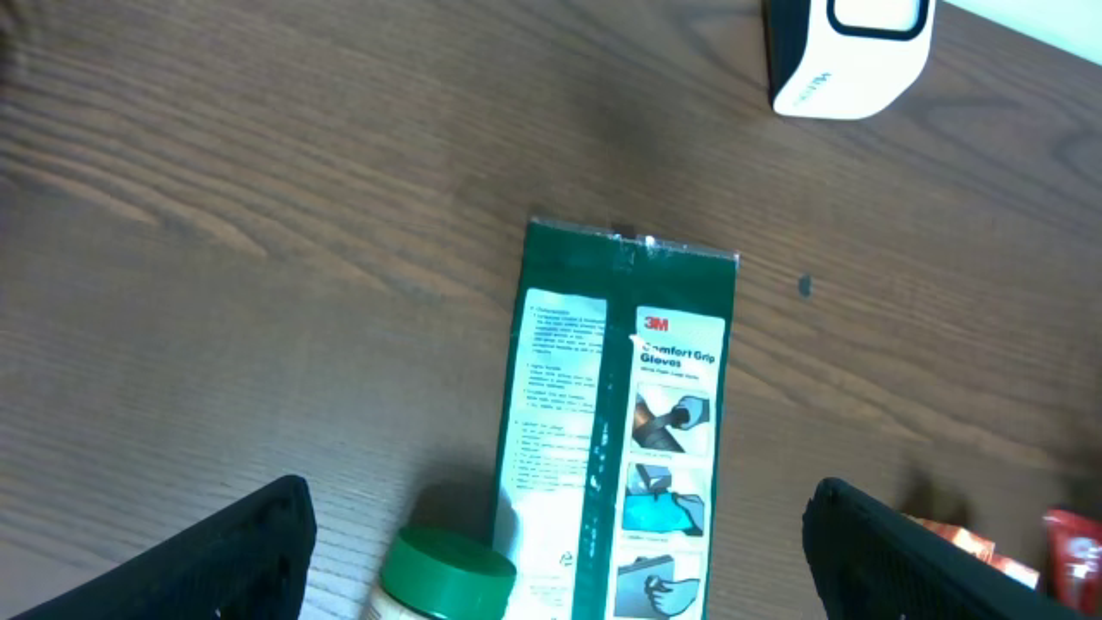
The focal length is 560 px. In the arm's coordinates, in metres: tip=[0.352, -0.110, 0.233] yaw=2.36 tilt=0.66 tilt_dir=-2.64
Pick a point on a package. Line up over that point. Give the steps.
Package: at (625, 300)
Spot straight below the gripper: (465, 436)
Error right in the image ≈ 0.096 m
Error up in the image ≈ 0.084 m
Image right, in the arm's axes = (cos(yaw), sin(yaw)) = (cos(2.36), sin(2.36)) = (-0.710, 0.704)
Image up, in the arm's axes = (-sin(yaw), cos(yaw)) = (-0.704, -0.710)
Move = error right × image right + error up × image up = 0.096 × (-0.710, 0.704) + 0.084 × (-0.704, -0.710) = (-0.127, 0.008) m
New position = tip + move = (0.352, -0.110) + (-0.127, 0.008) = (0.225, -0.102) m
Length of the move = √((-0.127)² + 0.008²) = 0.127 m
Already lined up (within 0.02 m)? 0.127 ≥ 0.02, so no
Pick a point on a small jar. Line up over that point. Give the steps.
Small jar: at (445, 577)
Spot straight below the gripper: (465, 436)
Error right in the image ≈ -0.011 m
Error up in the image ≈ -0.060 m
Image right, in the arm's axes = (cos(yaw), sin(yaw)) = (cos(2.36), sin(2.36)) = (-0.710, 0.704)
Image up, in the arm's axes = (-sin(yaw), cos(yaw)) = (-0.704, -0.710)
Move = error right × image right + error up × image up = -0.011 × (-0.710, 0.704) + (-0.060) × (-0.704, -0.710) = (0.050, 0.035) m
New position = tip + move = (0.352, -0.110) + (0.050, 0.035) = (0.402, -0.075) m
Length of the move = √(0.050² + 0.035²) = 0.061 m
Already lined up (within 0.02 m)? 0.061 ≥ 0.02, so no
